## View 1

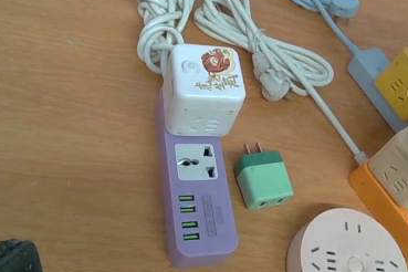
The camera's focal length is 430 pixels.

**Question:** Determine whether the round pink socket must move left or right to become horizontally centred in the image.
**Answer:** left

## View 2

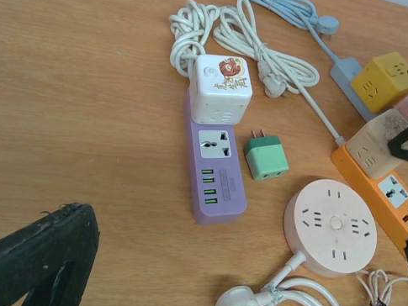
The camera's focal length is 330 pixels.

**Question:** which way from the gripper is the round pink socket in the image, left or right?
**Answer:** right

